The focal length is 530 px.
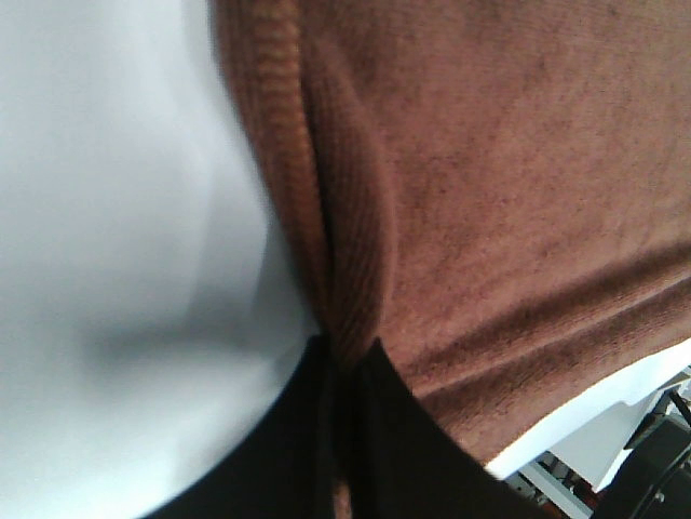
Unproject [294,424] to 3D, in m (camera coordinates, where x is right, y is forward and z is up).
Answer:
(-0.008, 0.081, -0.029)

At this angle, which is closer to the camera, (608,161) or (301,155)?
(301,155)

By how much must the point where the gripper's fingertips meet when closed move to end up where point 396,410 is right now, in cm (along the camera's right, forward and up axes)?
(0.9, -3.5, 0.4)

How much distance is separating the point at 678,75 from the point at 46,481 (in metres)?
0.202

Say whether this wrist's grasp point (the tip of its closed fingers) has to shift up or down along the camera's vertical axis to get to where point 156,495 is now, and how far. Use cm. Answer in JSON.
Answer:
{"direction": "down", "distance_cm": 2.3}

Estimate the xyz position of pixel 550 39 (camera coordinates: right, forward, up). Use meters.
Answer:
(0.048, 0.125, 0.046)

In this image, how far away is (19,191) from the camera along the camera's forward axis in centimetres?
7.2

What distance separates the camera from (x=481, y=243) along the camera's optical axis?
0.480 ft

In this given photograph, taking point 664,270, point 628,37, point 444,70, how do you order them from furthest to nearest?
point 664,270, point 628,37, point 444,70

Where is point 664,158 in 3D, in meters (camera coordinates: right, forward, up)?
(0.117, 0.196, 0.028)

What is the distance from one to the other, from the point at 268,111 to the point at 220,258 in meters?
0.028

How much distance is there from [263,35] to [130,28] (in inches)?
0.77

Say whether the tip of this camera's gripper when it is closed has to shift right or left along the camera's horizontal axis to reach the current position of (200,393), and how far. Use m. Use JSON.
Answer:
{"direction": "left", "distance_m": 0.029}

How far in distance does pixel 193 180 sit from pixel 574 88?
10.5cm

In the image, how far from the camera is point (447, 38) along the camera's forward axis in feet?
0.349

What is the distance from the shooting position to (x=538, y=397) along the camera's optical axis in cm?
21.9

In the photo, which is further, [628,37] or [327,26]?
[628,37]

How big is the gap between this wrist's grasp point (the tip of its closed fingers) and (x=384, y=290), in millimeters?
22

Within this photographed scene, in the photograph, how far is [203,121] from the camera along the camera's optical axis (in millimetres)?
83

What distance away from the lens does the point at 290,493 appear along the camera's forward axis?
63mm

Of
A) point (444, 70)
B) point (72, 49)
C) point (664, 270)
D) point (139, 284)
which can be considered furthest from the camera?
point (664, 270)

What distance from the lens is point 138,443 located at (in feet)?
0.341

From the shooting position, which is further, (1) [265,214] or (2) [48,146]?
(1) [265,214]

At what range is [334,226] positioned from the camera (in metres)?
0.107

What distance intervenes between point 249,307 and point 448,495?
5.5 cm

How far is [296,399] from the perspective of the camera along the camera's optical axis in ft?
0.292
